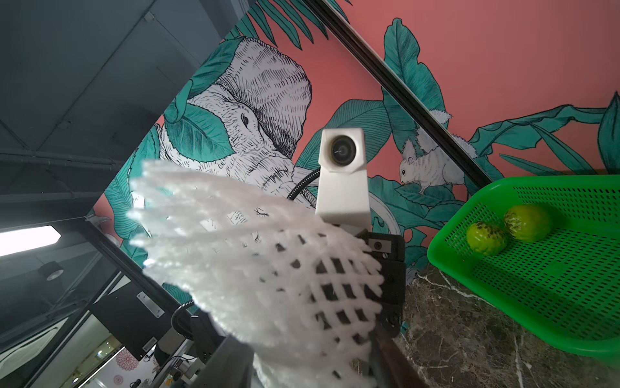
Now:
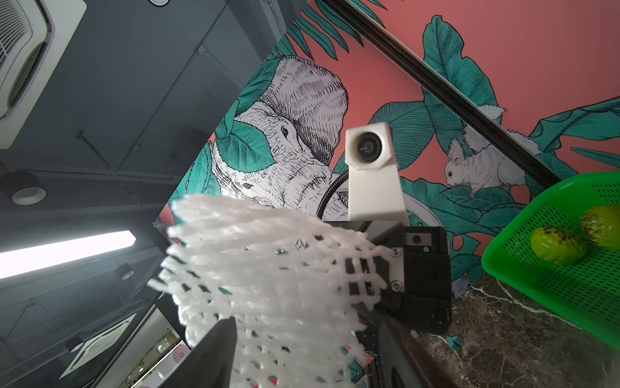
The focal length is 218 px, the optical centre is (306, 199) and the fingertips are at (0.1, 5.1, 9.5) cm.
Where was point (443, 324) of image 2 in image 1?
[395, 327]
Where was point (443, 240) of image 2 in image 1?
[400, 248]
